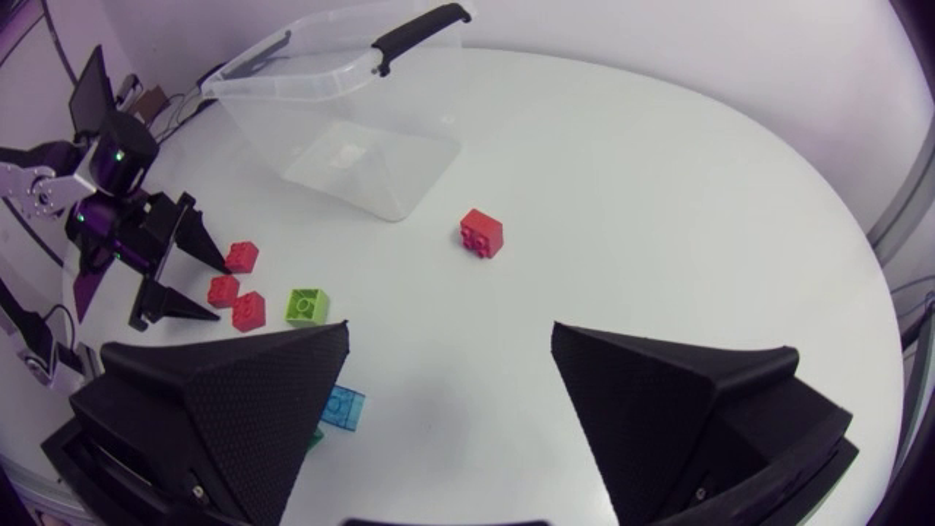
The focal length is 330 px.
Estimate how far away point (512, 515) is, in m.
0.170
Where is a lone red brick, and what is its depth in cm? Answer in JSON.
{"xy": [482, 233], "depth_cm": 27.2}
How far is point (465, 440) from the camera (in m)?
0.208
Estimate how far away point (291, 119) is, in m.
0.253
